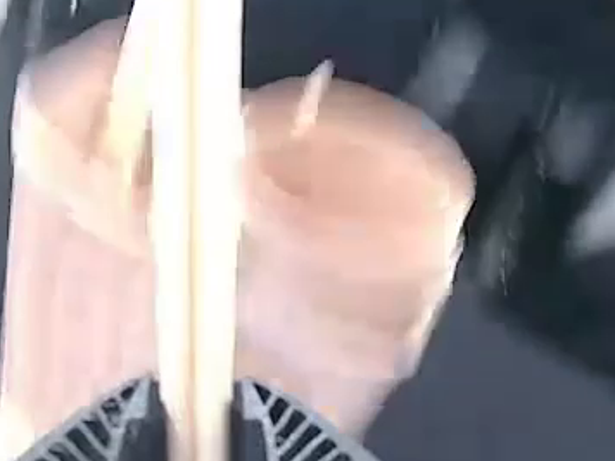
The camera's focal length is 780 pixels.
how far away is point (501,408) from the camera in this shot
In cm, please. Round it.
44
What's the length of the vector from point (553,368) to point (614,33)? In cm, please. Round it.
118
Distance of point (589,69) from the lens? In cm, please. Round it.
152
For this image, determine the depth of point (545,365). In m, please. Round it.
0.48
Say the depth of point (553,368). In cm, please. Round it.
48
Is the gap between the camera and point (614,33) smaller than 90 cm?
No
